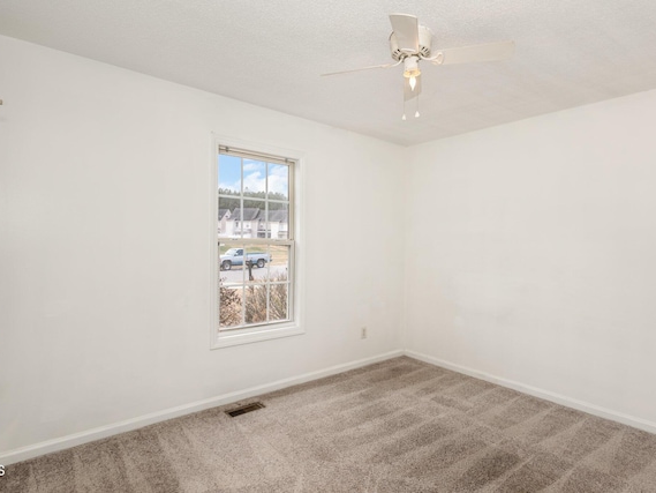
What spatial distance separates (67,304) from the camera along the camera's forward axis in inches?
103

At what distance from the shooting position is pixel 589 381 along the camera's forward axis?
3.24 m

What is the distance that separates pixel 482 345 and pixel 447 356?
459 mm

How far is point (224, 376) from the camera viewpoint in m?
3.32

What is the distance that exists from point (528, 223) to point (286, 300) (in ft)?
8.00

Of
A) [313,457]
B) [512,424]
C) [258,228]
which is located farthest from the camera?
[258,228]

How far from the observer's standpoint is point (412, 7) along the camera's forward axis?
2008 mm

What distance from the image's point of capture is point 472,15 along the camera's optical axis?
2058 mm

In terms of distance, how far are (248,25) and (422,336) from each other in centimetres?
365

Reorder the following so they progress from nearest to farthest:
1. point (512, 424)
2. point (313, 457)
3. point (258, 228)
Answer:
1. point (313, 457)
2. point (512, 424)
3. point (258, 228)

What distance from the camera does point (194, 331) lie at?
3.15 m

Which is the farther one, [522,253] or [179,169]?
[522,253]

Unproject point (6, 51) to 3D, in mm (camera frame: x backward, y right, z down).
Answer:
(-2416, -1958, -1187)

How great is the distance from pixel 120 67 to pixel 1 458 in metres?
2.63

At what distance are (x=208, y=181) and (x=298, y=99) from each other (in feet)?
3.35

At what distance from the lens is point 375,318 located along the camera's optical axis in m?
4.49

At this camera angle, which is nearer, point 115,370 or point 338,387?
point 115,370

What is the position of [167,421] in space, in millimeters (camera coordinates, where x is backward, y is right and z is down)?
(-2973, -1210, 1325)

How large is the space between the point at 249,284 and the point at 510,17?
2773 millimetres

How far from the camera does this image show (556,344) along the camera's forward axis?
3.45m

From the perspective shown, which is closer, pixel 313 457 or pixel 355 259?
pixel 313 457

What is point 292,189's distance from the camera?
3.87 meters

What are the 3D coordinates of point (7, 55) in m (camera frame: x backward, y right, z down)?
(-2.42, -1.95, -1.16)
